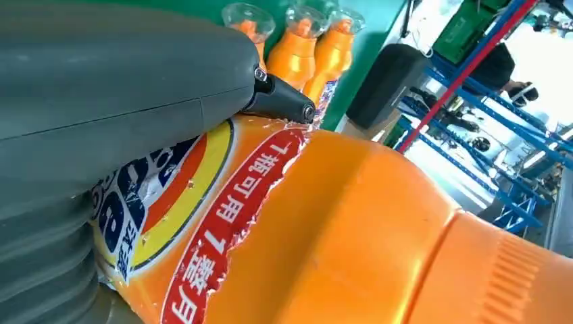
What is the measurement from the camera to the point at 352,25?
0.51 meters

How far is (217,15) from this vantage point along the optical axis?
34.6cm

